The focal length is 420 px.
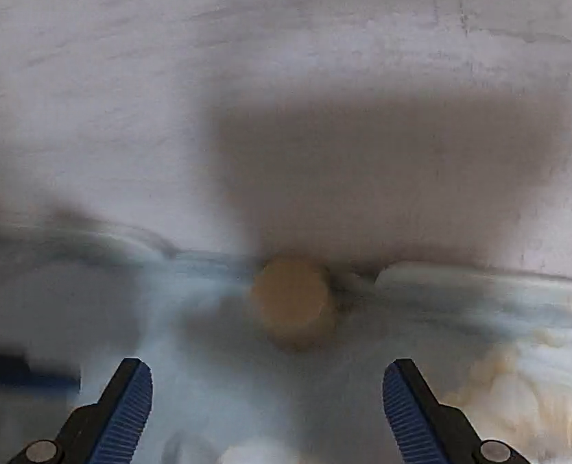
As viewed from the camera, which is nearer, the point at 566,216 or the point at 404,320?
the point at 566,216

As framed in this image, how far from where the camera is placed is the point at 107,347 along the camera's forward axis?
0.697 feet

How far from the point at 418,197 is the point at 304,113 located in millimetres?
44

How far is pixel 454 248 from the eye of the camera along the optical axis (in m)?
0.142

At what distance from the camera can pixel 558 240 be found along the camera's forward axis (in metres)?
0.117

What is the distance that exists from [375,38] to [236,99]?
41 mm

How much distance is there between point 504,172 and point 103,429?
0.375 feet

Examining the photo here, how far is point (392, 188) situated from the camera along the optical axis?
12.1cm

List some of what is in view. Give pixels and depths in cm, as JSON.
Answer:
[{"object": "small cork", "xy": [293, 303], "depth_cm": 17.1}]

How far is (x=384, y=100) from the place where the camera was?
0.090 m

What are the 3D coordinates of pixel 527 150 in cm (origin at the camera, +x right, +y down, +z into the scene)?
(5.8, -2.0, 8.9)

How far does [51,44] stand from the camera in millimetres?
93

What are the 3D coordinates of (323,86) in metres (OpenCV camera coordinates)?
(0.009, -0.033, 0.091)

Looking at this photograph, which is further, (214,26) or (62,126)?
(62,126)

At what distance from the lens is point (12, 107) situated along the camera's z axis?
0.124 meters

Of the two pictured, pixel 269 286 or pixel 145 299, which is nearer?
pixel 269 286

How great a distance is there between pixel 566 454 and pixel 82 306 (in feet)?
0.866

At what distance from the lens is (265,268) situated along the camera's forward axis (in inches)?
7.32
